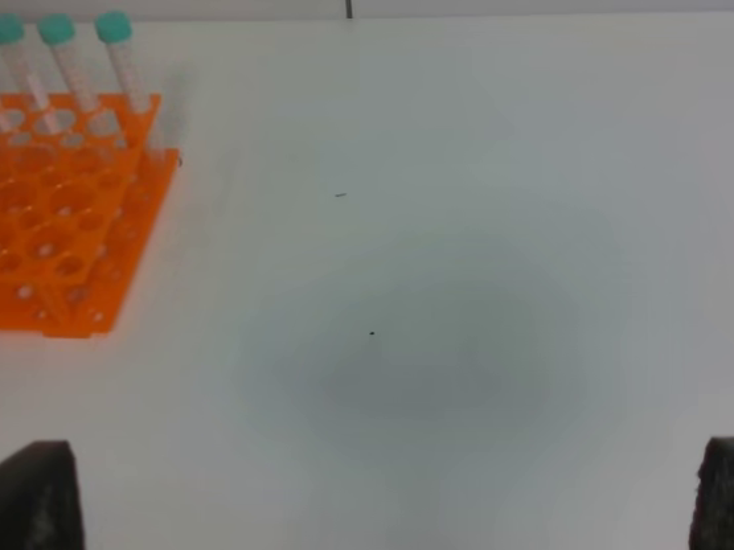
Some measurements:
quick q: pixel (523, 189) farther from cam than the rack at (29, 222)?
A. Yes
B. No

A. Yes

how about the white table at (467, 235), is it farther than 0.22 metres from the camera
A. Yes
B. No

A. Yes

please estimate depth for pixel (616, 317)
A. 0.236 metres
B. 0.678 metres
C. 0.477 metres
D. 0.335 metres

C. 0.477 metres

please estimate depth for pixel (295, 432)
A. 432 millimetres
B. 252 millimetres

A. 432 millimetres

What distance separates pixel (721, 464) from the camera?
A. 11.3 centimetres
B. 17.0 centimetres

A. 11.3 centimetres

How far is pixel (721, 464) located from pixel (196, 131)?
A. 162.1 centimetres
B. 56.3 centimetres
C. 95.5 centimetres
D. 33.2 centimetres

B. 56.3 centimetres

